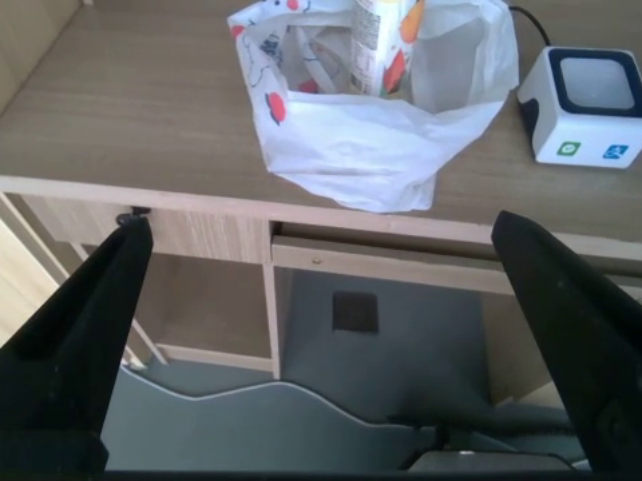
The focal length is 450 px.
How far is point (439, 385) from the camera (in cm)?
103.4
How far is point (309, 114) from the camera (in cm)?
37.2
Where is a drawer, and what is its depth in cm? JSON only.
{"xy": [194, 234], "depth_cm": 52.8}
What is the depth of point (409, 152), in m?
0.392
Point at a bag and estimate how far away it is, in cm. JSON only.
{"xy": [361, 147], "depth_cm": 38.4}
